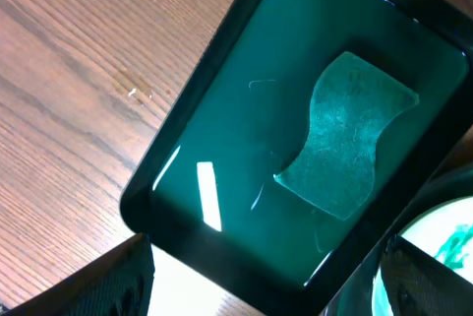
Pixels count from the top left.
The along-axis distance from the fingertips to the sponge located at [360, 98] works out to 17.1cm.
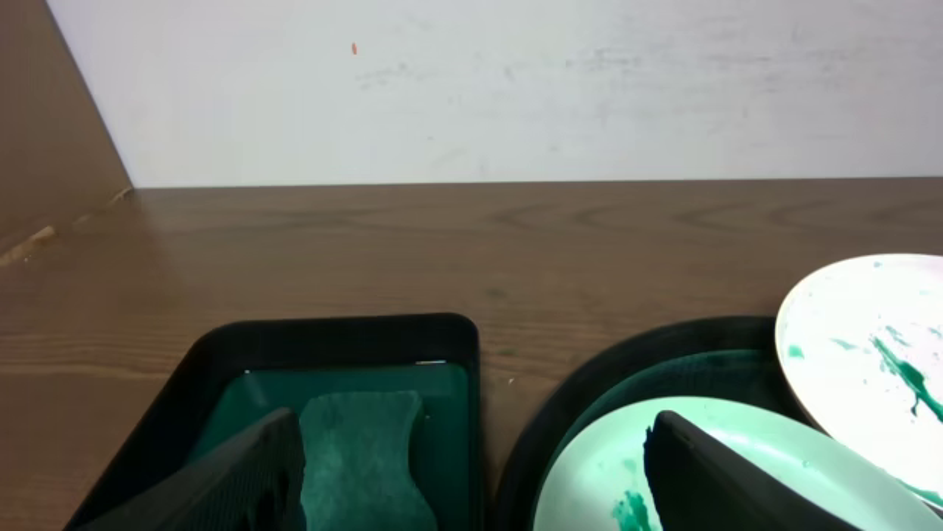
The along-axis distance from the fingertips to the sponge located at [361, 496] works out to 9.0cm.
